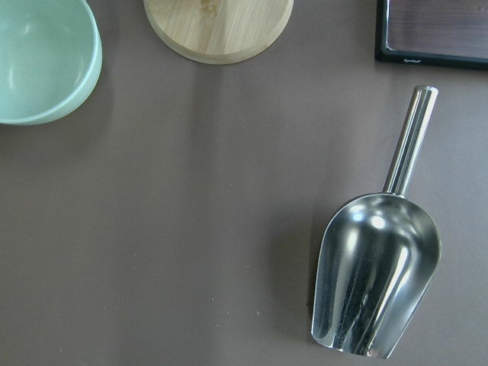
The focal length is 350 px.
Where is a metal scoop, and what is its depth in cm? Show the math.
Position in the image: (378, 283)
Opposite edges: (343, 351), (437, 89)
Size in the image = sqrt((437 - 343)**2 + (351 - 89)**2) = 278 px
True size ~ 23.6 cm
Depth = focal length * true size / size in the image = 350 * 23.6 / 278 = 29.7 cm
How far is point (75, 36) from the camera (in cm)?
32.6
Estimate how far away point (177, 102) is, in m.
0.345
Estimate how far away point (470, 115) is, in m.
0.345
